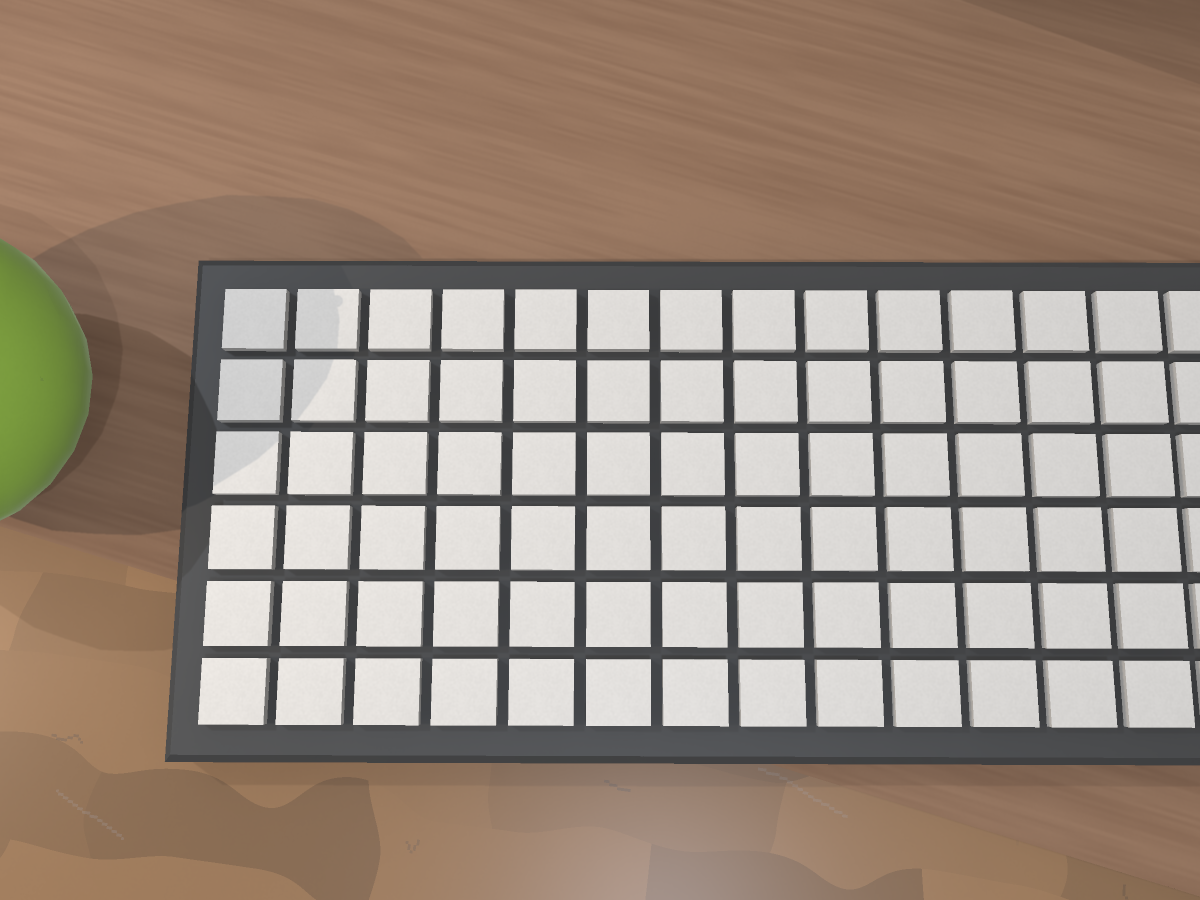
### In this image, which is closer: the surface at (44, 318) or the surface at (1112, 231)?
The surface at (44, 318)

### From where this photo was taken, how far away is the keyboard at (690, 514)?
10.7 inches

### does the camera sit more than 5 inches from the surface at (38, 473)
Yes

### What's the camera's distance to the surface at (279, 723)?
10.4 inches

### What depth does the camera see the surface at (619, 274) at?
11.2 inches

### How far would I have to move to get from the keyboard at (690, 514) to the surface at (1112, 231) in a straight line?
5.8 inches

